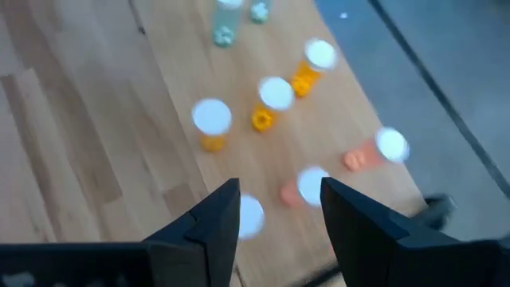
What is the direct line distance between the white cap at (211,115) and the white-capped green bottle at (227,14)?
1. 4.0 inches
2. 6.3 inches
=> 1
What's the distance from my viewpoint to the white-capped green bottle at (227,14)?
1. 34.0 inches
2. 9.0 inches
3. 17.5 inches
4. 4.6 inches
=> 2
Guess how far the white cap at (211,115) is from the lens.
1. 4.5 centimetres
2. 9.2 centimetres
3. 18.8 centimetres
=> 3
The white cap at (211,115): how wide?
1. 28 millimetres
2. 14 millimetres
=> 1
